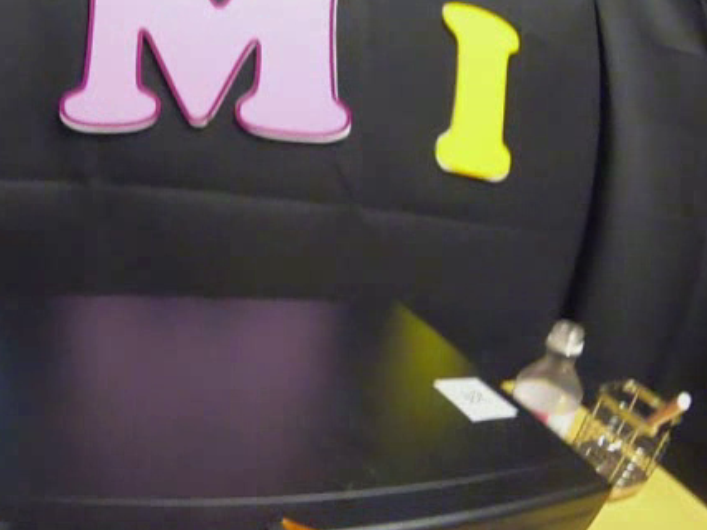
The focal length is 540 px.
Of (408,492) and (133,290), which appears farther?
(133,290)

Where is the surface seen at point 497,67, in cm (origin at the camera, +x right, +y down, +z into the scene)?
(26.4, -36.0, 81.7)

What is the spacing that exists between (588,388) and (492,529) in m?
0.91

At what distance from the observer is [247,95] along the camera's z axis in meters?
0.64

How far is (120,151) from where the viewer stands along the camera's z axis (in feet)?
1.93

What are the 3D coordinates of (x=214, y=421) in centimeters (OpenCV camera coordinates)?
(-5.2, 7.0, 20.0)

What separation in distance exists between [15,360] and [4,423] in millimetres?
62

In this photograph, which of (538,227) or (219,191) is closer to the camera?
(219,191)

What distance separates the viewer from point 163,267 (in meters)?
0.65

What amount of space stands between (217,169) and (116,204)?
13.5 cm

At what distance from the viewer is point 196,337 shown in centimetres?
28.3

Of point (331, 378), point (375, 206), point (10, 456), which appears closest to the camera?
point (10, 456)

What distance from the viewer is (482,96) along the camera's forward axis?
81.2cm

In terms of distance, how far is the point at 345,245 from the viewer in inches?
29.72

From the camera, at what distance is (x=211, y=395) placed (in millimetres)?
221

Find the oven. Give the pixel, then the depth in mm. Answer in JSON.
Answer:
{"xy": [158, 429], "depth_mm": 185}

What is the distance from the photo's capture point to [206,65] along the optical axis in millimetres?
610

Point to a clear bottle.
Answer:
(553, 376)

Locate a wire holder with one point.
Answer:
(630, 429)

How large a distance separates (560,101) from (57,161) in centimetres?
83.5
